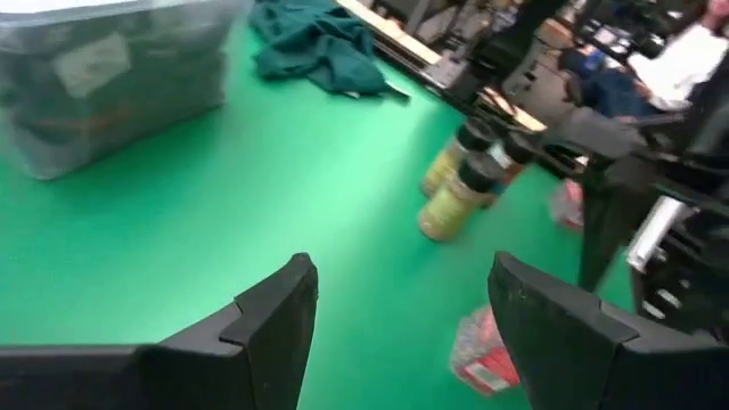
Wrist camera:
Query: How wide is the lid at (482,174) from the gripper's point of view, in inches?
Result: 1.5 in.
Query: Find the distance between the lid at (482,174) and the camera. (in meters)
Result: 0.357 m.
